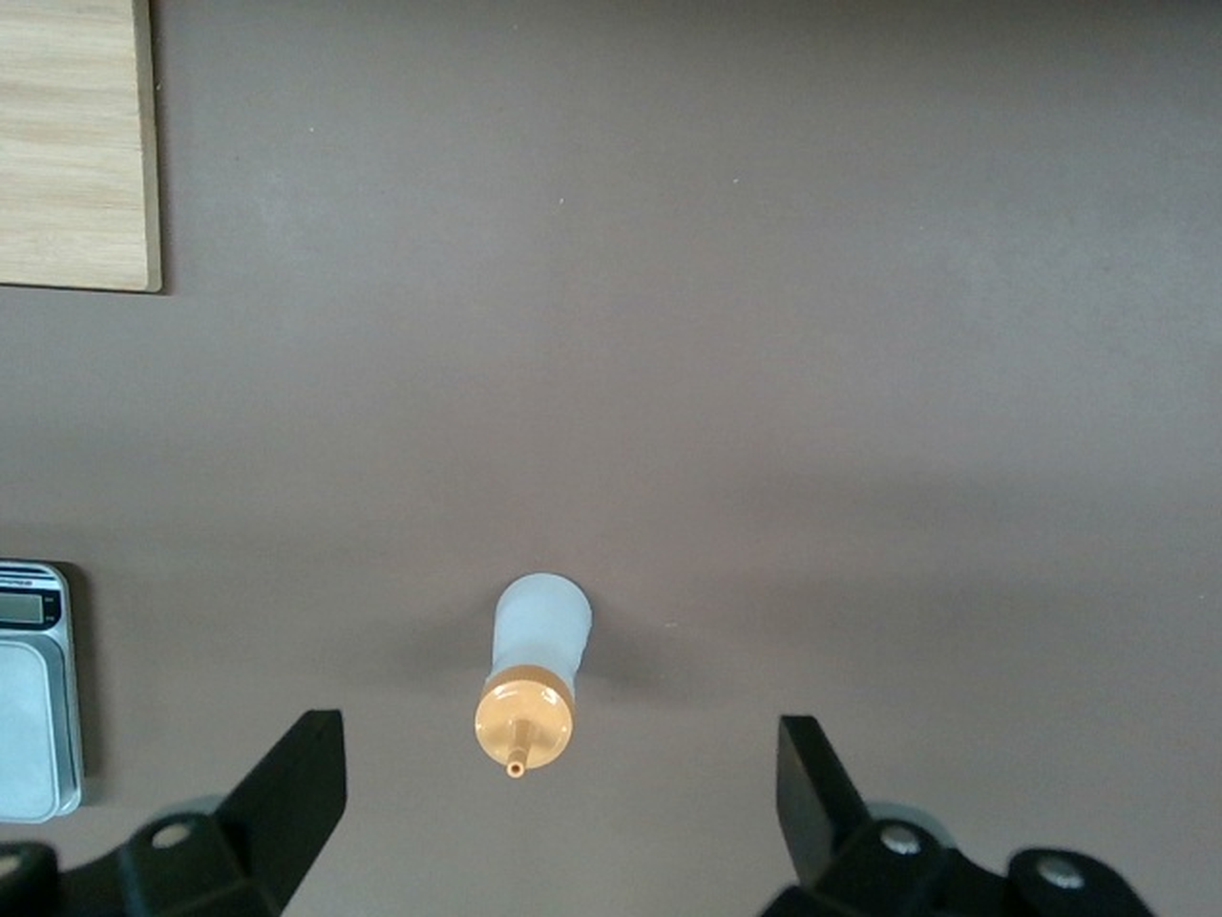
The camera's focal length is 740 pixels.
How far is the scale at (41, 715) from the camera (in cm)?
56.9
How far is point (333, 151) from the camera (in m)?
0.50
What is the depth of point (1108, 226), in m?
0.49
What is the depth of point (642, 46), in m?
0.48
